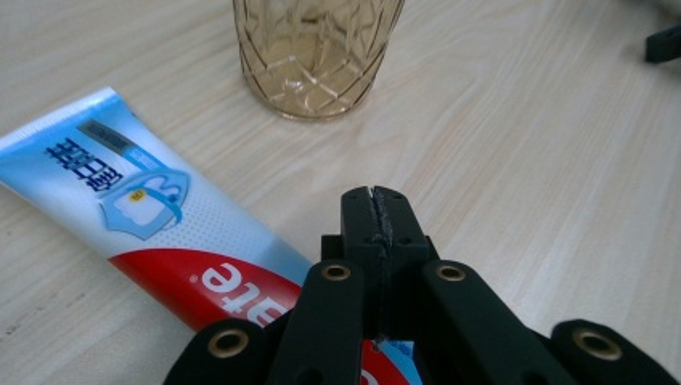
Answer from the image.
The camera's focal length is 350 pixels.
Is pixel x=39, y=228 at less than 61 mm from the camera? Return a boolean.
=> false
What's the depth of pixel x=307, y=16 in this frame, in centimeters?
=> 13.4 cm
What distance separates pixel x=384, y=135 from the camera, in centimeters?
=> 18.4 cm
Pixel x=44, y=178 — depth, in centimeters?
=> 12.7 cm
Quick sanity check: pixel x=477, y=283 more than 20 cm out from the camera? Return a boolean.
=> false
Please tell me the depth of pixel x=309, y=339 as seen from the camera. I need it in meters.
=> 0.054 m
